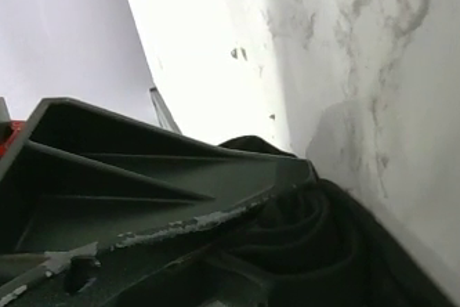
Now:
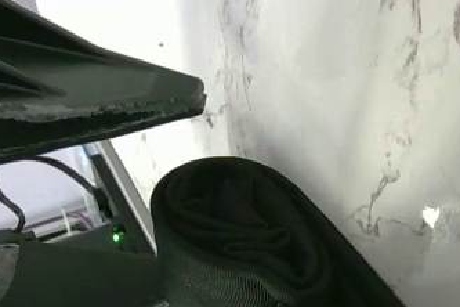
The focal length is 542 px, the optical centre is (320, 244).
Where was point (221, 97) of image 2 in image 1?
[346, 179]
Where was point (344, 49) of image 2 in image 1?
out of view
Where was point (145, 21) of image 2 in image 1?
[254, 92]
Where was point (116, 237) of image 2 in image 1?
hidden
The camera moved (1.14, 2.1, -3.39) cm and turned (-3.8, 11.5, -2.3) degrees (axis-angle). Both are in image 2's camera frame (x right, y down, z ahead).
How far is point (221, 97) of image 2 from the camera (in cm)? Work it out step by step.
In image 1: (346, 179)
Lens distortion: small
With the camera's turn undone = (346, 179) rotated by (3.8, -11.5, 2.3) degrees = (240, 140)
Disparity in y = 140 - 97 = 43 px
Pixels from centre = 140 - 244 = -104 px
Depth = (focal length × move down - pixels from centre × move ahead) / disparity = (542 × 2.1 - (-104) × (-3.39)) / 43 = (1138.2 - 352.56) / 43 = 785.64 / 43 = 18.3 cm
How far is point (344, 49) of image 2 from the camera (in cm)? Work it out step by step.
In image 1: out of view, so can't triangulate
Depth by eye ≈ 11.1 cm
